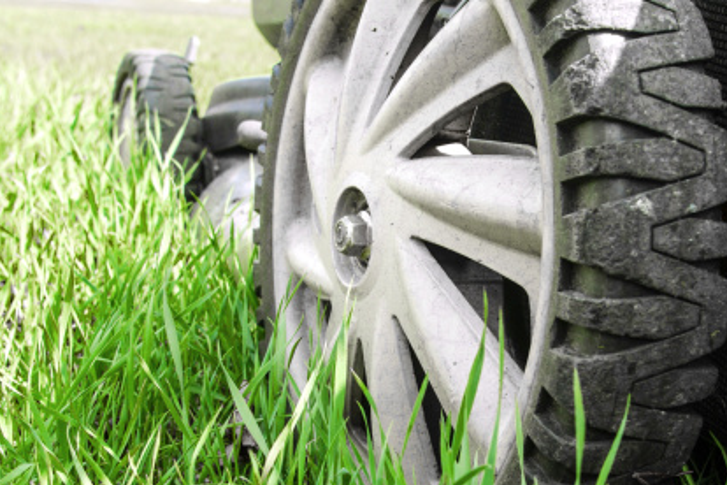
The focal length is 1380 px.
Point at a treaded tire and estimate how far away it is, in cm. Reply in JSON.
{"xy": [160, 102], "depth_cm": 150.2}
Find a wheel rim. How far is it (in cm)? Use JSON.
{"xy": [127, 122], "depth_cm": 147.1}
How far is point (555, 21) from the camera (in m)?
0.760
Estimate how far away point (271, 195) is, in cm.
103.0
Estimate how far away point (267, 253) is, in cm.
103.4
